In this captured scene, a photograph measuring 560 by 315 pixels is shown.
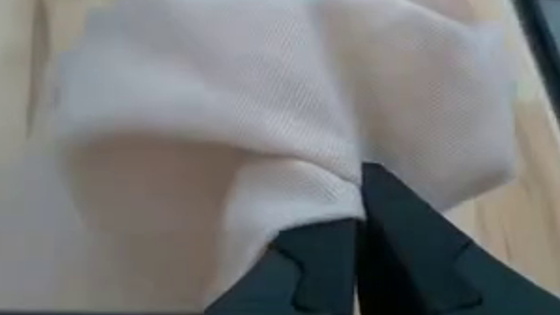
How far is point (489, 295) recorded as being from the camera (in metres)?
0.06

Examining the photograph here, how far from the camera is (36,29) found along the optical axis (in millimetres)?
346

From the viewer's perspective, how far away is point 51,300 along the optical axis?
0.28 metres

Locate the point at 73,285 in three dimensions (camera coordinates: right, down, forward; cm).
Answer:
(-9.1, 5.6, 27.9)

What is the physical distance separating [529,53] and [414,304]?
34.7 cm

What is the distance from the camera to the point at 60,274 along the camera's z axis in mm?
281

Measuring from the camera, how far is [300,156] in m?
0.10

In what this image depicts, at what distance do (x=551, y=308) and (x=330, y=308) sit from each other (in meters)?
0.02

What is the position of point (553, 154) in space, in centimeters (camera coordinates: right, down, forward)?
(15.3, -0.2, 33.6)

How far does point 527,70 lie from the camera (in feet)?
1.20

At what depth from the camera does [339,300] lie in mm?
63

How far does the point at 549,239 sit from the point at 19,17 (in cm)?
31.5

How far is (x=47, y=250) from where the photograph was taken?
286mm

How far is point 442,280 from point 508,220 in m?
0.27

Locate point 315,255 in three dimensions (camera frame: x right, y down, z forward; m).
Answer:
(0.004, 0.011, 0.072)

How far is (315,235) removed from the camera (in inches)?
3.07
